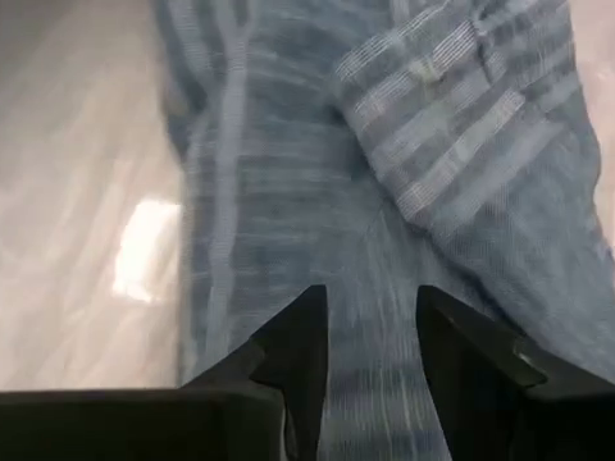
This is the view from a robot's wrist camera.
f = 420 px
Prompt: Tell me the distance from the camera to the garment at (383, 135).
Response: 0.178 metres

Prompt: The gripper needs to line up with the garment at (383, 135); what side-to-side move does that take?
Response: right: 0.011 metres

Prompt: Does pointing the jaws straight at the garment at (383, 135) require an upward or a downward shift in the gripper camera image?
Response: up

